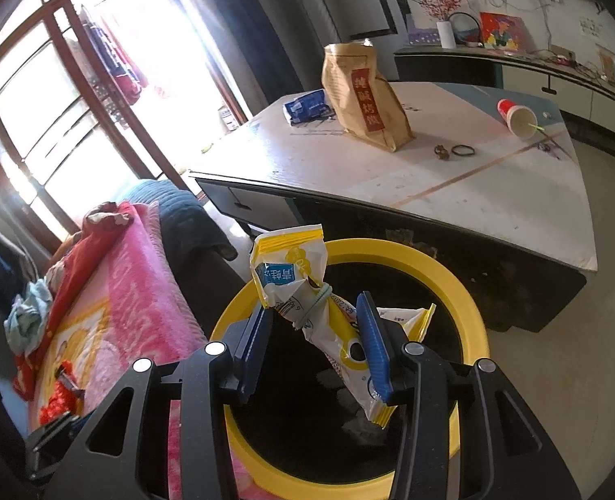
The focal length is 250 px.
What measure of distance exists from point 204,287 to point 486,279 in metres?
0.754

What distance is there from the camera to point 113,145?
1137 mm

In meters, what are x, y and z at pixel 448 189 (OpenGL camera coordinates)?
(0.241, 0.102, -0.374)

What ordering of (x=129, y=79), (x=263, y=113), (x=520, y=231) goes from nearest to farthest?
(x=520, y=231), (x=263, y=113), (x=129, y=79)

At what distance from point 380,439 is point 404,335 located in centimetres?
32.3

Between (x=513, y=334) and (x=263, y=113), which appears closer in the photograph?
(x=513, y=334)

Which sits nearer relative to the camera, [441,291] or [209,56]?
[441,291]

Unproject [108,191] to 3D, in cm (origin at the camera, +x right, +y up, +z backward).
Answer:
(-135.2, 38.1, -126.8)

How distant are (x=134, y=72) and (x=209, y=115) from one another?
3.887 ft

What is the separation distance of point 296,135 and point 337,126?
0.452ft

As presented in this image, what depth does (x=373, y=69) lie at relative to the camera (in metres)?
0.375

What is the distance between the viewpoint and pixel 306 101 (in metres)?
0.779

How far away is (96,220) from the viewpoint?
0.429 meters

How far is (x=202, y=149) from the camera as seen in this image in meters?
2.555

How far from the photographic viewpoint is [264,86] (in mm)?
1487

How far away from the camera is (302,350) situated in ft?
1.156

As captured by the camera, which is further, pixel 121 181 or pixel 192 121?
pixel 192 121

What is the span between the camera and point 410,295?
25.4 cm

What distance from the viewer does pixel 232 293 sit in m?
0.841

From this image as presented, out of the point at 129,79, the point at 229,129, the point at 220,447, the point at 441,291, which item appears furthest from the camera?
the point at 229,129

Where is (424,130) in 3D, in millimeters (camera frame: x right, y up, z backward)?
(281, 286, -505)

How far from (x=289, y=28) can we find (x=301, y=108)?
1.341m

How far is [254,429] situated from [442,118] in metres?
0.728
